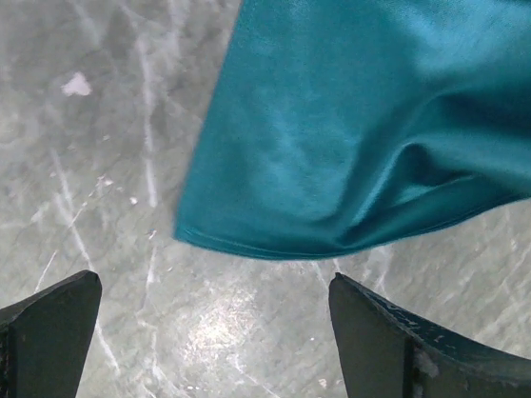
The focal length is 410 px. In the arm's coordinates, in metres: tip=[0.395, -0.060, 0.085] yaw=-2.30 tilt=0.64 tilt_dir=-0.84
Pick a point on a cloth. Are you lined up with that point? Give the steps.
Cloth: pixel (407, 113)
Spot straight below the gripper: (207, 227)
Offset right in the image ≈ 0.105 m
Offset up in the image ≈ 0.061 m
Image right, in the arm's axes = (cos(yaw), sin(yaw)) = (cos(-2.30), sin(-2.30)) = (-0.666, -0.746)
Image up, in the arm's axes = (-sin(yaw), cos(yaw)) = (0.746, -0.666)
Move = offset right · image right + offset up · image up = 0.105 · (-0.666, -0.746) + 0.061 · (0.746, -0.666) = (-0.024, -0.119) m
Goal = tip + move = (0.395, -0.060) + (-0.024, -0.119) = (0.371, -0.179) m
Length of the move = √((-0.024)² + (-0.119)²) = 0.121 m
Lined up (within 0.02 m)? 0.121 ≥ 0.02, so no
